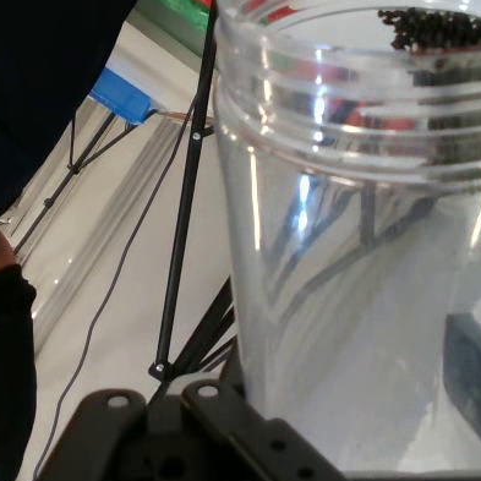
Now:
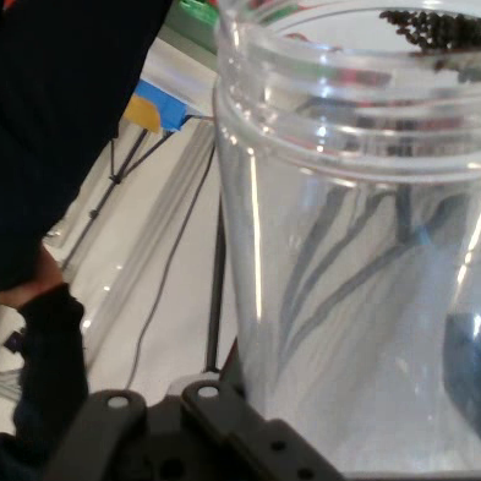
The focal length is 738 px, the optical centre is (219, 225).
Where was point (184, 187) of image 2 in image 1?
[143, 182]
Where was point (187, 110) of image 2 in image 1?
[152, 104]
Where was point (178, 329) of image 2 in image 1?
[128, 323]
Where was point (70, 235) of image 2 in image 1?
[22, 223]
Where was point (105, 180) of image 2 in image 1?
[63, 169]
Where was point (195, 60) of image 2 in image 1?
[165, 50]
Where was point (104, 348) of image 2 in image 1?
[51, 338]
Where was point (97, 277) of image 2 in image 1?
[47, 268]
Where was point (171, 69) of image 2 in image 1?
[139, 59]
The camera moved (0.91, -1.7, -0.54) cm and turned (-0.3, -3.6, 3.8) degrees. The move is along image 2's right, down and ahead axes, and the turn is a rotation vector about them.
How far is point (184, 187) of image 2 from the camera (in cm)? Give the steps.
Same point in image 1: (143, 182)
Lens distortion: small
Without the rotation = (143, 182) rotated by (0.3, 3.6, -3.8) degrees = (187, 182)
Parallax in y = 182 − 187 = -5 px, too small to triangulate
Estimated depth ≈ 269.2 cm
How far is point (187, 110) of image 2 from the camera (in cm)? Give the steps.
Same point in image 1: (152, 104)
Lens distortion: small
Without the rotation = (152, 104) rotated by (0.3, 3.6, -3.8) degrees = (191, 104)
Parallax in y = 104 − 110 = -6 px, too small to triangulate
Estimated depth ≈ 223.4 cm
